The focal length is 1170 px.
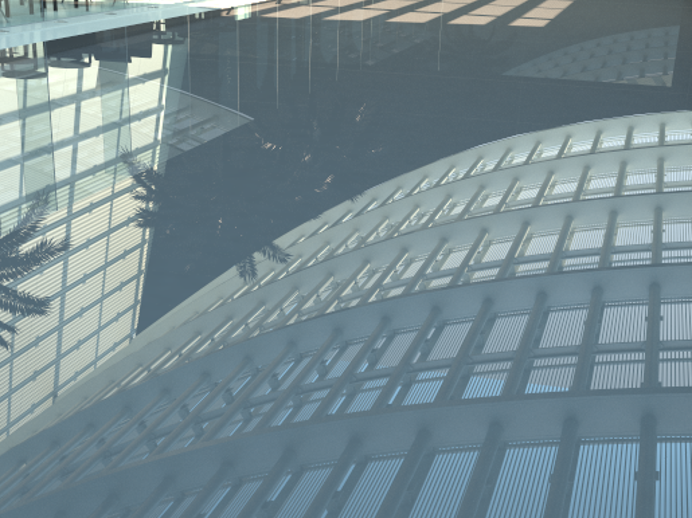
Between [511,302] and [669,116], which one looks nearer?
[511,302]

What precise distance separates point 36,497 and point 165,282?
7.57ft

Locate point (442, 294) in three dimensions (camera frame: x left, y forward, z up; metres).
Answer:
(-0.47, 5.73, -0.18)

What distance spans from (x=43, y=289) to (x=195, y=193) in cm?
218

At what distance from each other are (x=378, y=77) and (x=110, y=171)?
5.91 metres

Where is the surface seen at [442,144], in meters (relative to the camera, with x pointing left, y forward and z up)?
(-0.78, 9.69, 0.90)

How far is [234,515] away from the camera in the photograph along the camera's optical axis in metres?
3.46

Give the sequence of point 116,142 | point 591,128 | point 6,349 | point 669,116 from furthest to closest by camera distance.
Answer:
point 669,116 → point 591,128 → point 116,142 → point 6,349

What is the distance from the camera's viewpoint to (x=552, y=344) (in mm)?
5084

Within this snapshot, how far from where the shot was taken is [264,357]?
15.7 feet

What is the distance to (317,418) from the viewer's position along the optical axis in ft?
13.8

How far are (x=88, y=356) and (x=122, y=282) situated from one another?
1.03m

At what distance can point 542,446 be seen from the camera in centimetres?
403

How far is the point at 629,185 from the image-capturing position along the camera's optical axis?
27.5ft

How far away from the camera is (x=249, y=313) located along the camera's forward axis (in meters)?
5.35

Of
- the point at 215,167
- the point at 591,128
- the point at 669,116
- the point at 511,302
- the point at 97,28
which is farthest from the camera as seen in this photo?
the point at 97,28

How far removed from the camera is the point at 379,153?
9.21 metres

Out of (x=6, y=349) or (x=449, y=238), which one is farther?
(x=449, y=238)

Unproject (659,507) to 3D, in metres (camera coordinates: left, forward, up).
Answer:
(-0.99, 3.60, -0.78)

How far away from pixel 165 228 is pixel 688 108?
7.19 meters

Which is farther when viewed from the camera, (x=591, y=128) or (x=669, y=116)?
(x=669, y=116)

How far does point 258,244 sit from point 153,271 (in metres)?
0.76

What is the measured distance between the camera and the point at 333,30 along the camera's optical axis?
18.8 metres
